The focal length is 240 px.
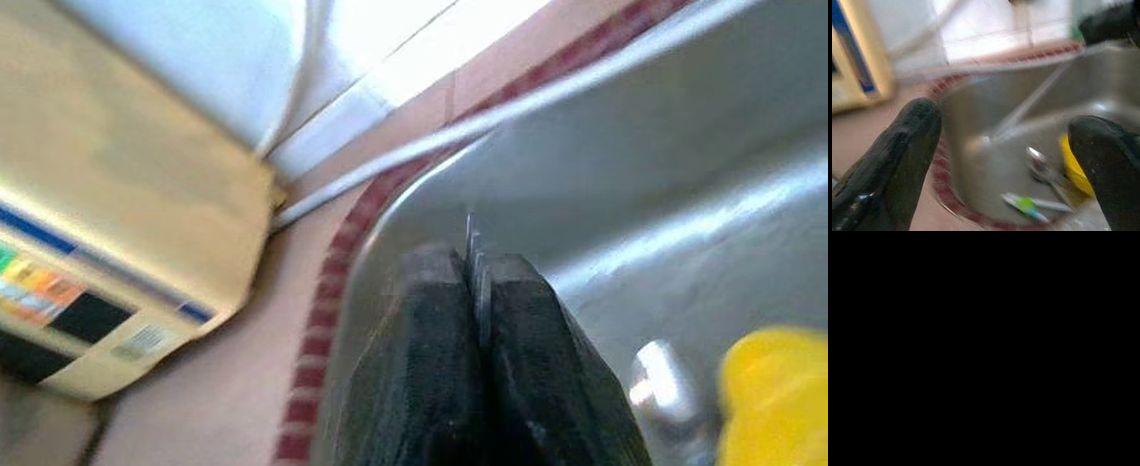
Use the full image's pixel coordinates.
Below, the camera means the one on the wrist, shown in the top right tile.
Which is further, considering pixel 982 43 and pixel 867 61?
pixel 982 43

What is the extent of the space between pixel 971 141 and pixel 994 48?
0.206m

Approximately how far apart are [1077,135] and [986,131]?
14.76 inches

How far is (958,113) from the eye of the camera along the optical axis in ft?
1.393

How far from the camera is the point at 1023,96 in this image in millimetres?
472

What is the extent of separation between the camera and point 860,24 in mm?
295

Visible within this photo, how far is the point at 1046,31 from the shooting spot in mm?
524

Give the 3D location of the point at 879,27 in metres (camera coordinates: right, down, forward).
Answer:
(-0.196, -0.163, 0.437)

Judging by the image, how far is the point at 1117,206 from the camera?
75 millimetres

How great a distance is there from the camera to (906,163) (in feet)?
0.230

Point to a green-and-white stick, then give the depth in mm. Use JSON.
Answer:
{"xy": [1026, 204], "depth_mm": 350}

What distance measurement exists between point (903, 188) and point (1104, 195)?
66 mm

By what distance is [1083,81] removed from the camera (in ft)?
1.601

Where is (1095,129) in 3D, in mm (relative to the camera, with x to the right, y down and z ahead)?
(40, 5, 88)

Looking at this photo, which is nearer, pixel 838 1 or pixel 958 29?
pixel 838 1

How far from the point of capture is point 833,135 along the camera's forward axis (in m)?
0.300

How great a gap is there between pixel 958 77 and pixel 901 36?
141 mm

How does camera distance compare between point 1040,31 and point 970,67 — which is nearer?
point 970,67
